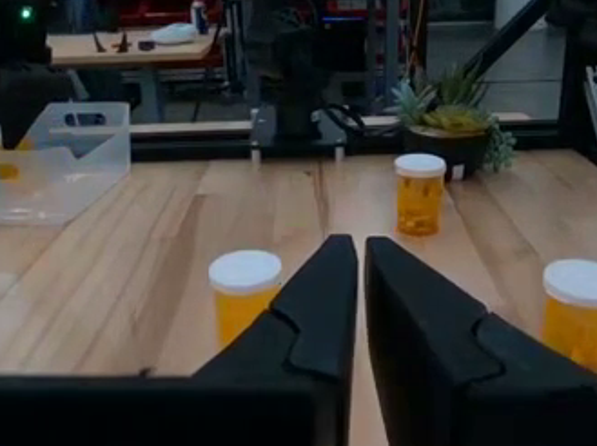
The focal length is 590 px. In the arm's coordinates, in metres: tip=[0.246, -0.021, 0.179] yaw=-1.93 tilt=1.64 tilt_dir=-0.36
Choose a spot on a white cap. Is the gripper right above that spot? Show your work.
White cap: at (587, 285)
Where the gripper would land: below the image
Error right in the image ≈ 0.145 m
Error up in the image ≈ 0.205 m
Image right, in the arm's axes = (cos(yaw), sin(yaw)) = (cos(-1.93), sin(-1.93)) = (-0.352, -0.936)
Image up, in the arm's axes = (-sin(yaw), cos(yaw)) = (0.936, -0.352)
Move = error right * image right + error up * image up = 0.145 * (-0.352, -0.936) + 0.205 * (0.936, -0.352) = (0.141, -0.208) m
New position = tip + move = (0.246, -0.021) + (0.141, -0.208) = (0.387, -0.229) m
Distance to move = sqrt(0.141^2 + (-0.208)^2) = 0.251 m
Lined up (within 0.02 m)? 0.251 >= 0.02, so no
